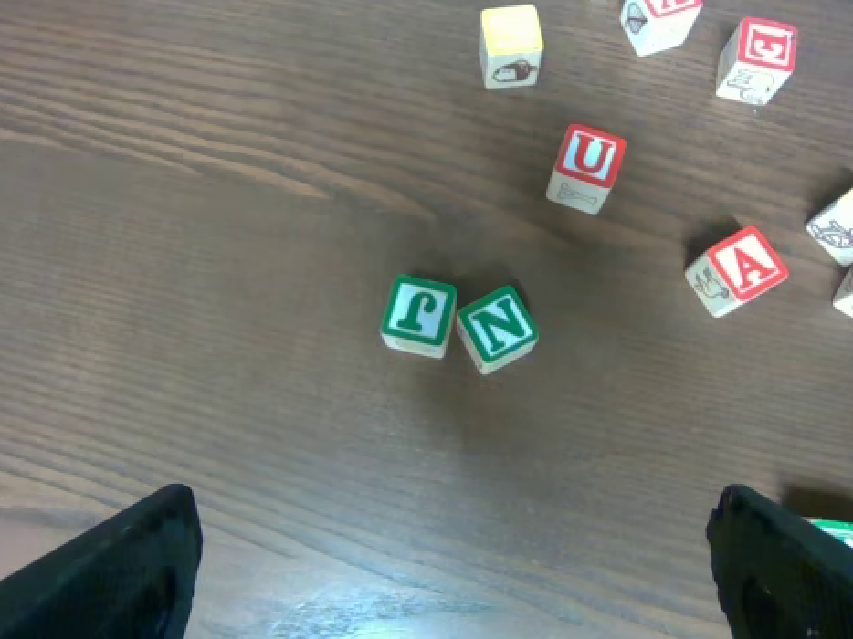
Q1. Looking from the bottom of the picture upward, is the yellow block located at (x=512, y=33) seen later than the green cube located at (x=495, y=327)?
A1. yes

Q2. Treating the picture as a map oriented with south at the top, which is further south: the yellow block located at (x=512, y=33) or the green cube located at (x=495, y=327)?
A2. the yellow block

